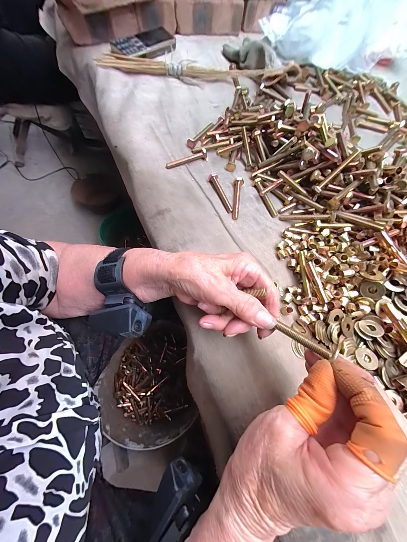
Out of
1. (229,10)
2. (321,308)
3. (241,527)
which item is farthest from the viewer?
(229,10)

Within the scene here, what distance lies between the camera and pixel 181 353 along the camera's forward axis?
1.805 feet

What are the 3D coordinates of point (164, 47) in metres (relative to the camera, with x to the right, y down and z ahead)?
(-0.080, -0.458, 0.410)

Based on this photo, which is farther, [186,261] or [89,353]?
[89,353]

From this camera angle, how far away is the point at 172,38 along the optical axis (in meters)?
0.412

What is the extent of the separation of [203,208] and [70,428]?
11.79 inches

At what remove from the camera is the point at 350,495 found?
0.298 ft

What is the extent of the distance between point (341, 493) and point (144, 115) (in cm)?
47.0

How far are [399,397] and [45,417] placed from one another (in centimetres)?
35.3

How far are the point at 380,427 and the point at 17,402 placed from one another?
0.907ft

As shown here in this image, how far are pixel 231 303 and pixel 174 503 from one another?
0.174m

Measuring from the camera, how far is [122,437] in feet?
1.334

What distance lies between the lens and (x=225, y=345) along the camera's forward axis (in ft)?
0.684

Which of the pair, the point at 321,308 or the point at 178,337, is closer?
the point at 321,308

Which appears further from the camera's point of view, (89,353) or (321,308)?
(89,353)

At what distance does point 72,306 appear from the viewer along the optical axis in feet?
0.830

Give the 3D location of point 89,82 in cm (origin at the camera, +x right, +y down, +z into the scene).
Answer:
(-21.3, -35.4, 37.5)

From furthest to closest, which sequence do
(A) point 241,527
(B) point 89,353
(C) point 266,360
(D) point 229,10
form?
(D) point 229,10, (B) point 89,353, (C) point 266,360, (A) point 241,527

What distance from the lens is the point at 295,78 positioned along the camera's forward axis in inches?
15.48

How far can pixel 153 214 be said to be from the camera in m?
0.274

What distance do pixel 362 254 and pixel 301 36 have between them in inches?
18.02

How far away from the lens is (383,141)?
0.364 metres

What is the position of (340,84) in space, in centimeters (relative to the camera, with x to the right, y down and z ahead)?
(27.7, -37.8, 40.5)
